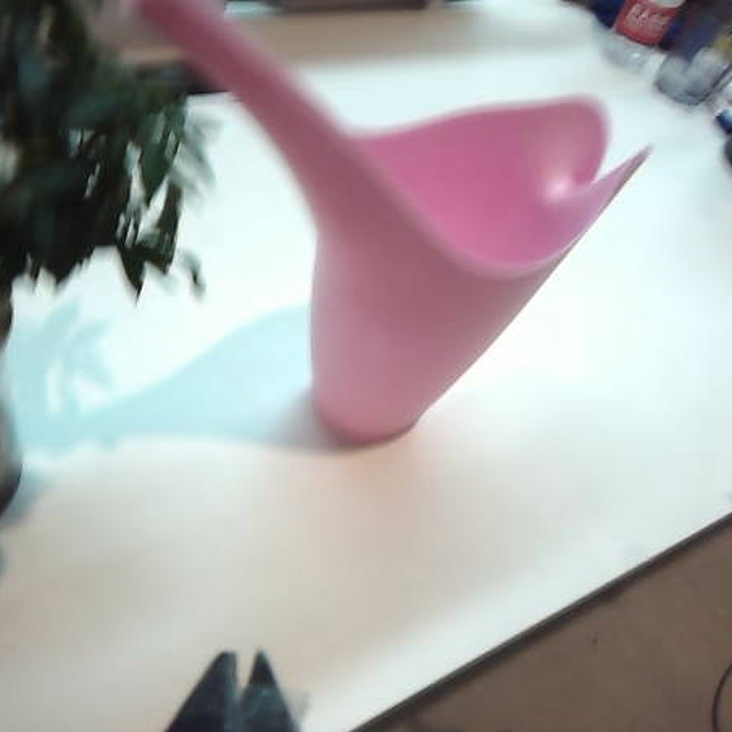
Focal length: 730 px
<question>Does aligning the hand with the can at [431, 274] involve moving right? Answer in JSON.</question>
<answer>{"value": true}</answer>
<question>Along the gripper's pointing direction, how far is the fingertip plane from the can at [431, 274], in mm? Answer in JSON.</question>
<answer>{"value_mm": 277}</answer>
